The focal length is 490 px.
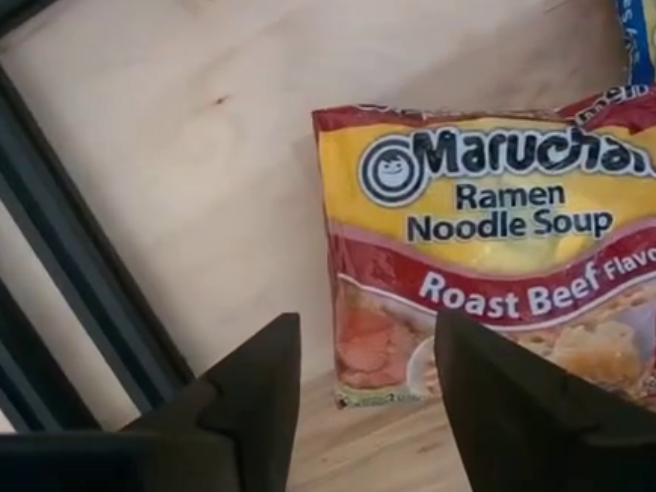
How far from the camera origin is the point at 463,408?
0.089 meters

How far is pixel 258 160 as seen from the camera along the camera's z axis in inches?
8.07

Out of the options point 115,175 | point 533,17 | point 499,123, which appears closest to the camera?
point 499,123

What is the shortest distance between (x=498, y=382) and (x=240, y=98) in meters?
0.162

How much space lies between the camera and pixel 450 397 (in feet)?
0.315

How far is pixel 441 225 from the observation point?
0.538ft

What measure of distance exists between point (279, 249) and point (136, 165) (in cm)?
7.1

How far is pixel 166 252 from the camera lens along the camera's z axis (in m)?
0.215

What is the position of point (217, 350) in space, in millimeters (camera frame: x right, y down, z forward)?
(-50, 48, 223)

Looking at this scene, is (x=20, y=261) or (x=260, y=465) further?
(x=20, y=261)

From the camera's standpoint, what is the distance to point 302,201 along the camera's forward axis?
20.7 centimetres

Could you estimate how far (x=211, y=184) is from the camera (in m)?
0.208

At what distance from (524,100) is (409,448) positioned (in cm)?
16.1

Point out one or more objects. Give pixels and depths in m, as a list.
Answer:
- black frame rail (41, 231): 0.196 m

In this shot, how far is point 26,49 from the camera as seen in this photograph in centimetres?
20.2

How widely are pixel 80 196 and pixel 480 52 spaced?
177 mm

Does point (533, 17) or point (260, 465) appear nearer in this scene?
point (260, 465)

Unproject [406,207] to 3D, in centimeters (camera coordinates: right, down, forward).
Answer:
(2.6, -1.3, 16.4)
